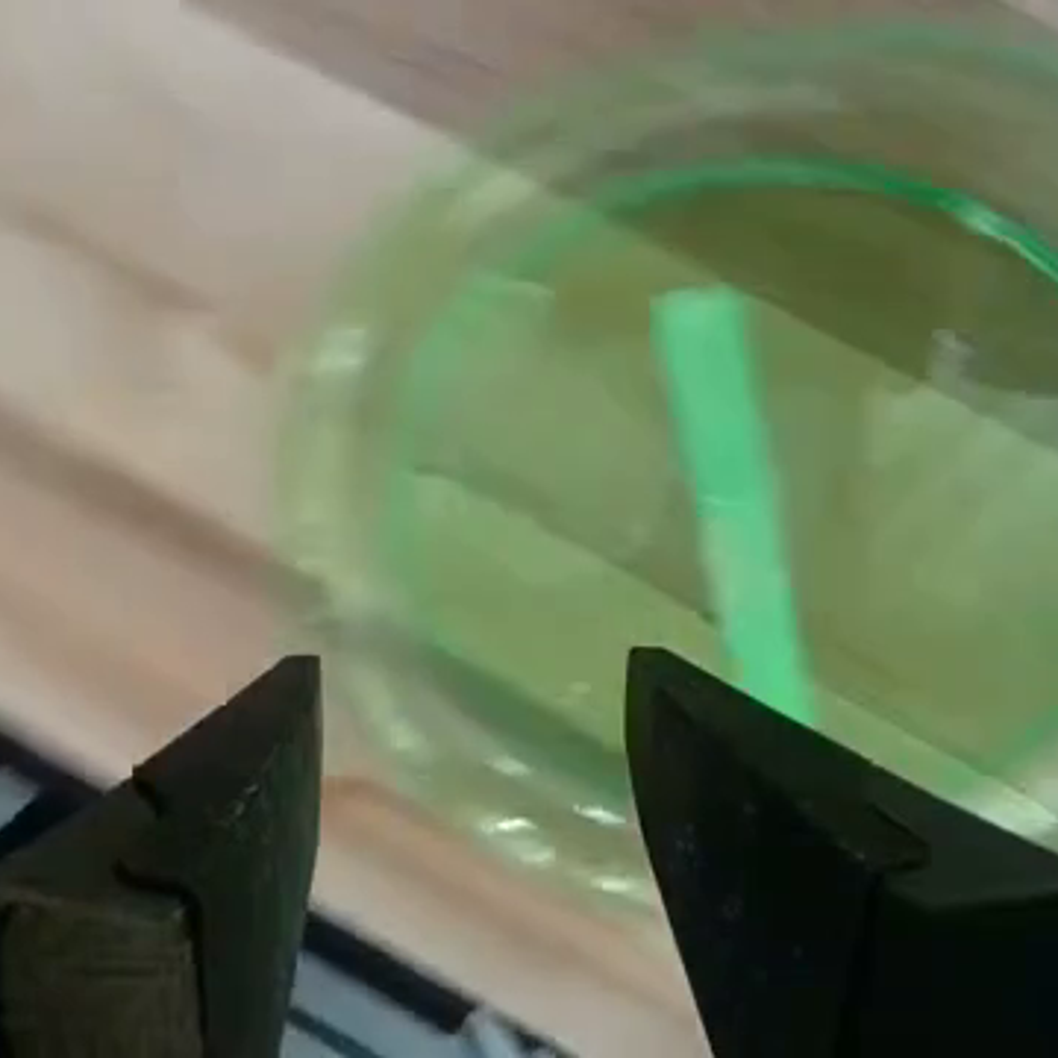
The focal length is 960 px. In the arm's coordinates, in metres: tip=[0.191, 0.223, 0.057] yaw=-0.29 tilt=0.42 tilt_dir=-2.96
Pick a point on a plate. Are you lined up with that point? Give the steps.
Plate: pixel (747, 471)
Where the gripper would land: (600, 447)
Error right in the image ≈ 0.023 m
Error up in the image ≈ -0.001 m
Image right, in the arm's axes = (cos(yaw), sin(yaw)) = (cos(-0.29), sin(-0.29)) = (0.958, -0.286)
Image up, in the arm's axes = (-sin(yaw), cos(yaw)) = (0.286, 0.958)
Move = error right × image right + error up × image up = 0.023 × (0.958, -0.286) + (-0.001) × (0.286, 0.958) = (0.022, -0.008) m
Target = tip + move = (0.191, 0.223) + (0.022, -0.008) = (0.213, 0.215) m
Length of the move = √(0.022² + (-0.008)²) = 0.023 m
Lined up (within 0.02 m)? 0.023 ≥ 0.02, so no
